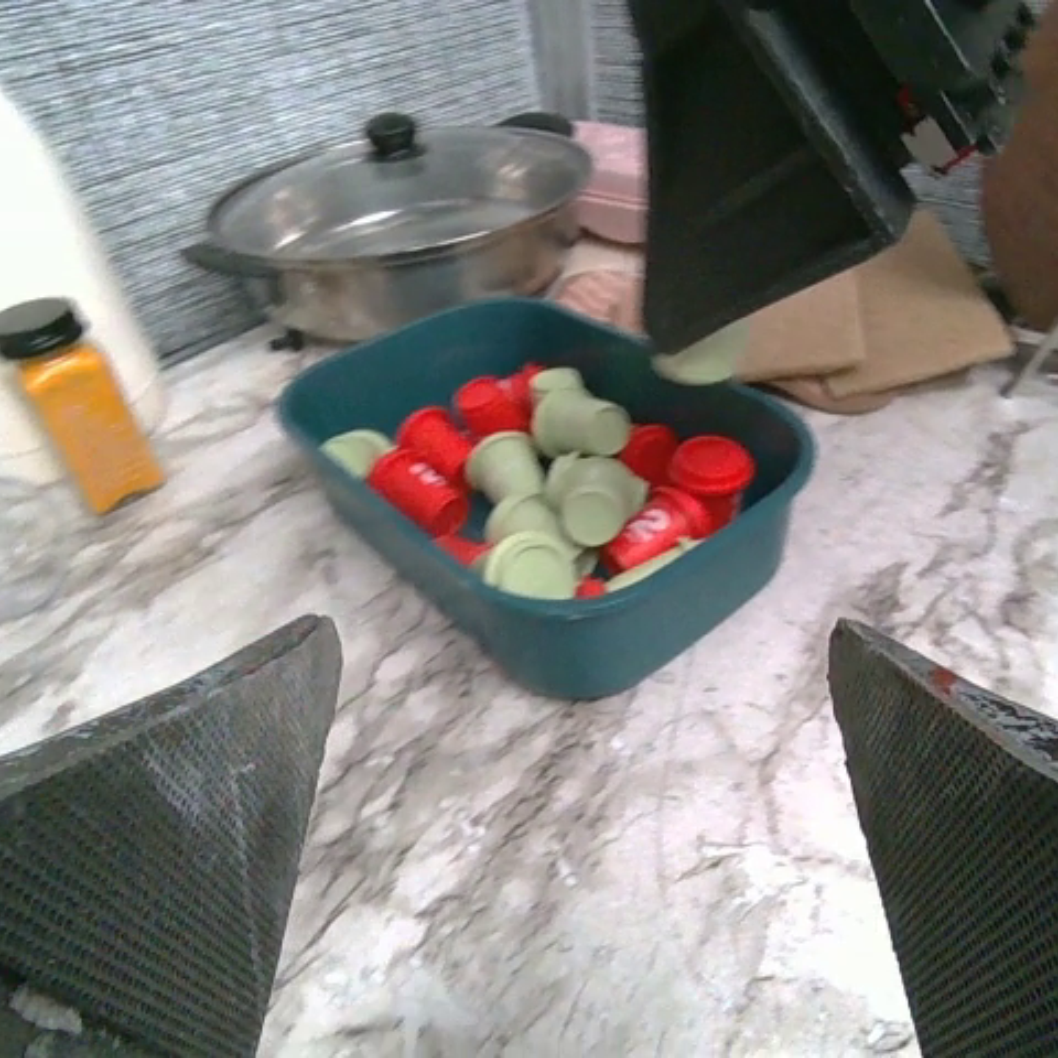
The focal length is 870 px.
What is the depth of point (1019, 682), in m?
0.331
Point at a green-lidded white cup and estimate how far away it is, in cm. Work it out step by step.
Location: (505, 468)
Opposite edges: (466, 475), (536, 458)
Span in the image = √((536 - 466)² + (475 - 458)²) = 72 px
Actual span ≈ 3.6 cm
Distance from the camera = focal length × actual span / span in the image = 870 × 3.6 / 72 = 43.5 cm
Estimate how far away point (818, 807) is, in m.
0.297
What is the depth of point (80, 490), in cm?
45.3
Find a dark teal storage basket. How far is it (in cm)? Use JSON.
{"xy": [583, 649], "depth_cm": 30.6}
